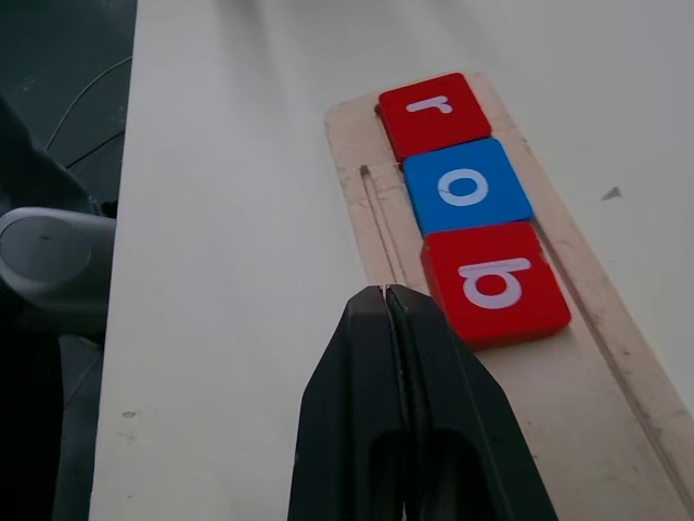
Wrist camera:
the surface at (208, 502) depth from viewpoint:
12 centimetres.
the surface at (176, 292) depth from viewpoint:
15 centimetres.
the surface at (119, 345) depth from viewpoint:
15 centimetres.
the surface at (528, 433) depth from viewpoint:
10 centimetres.
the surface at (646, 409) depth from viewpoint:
10 centimetres.
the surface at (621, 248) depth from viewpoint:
13 centimetres.
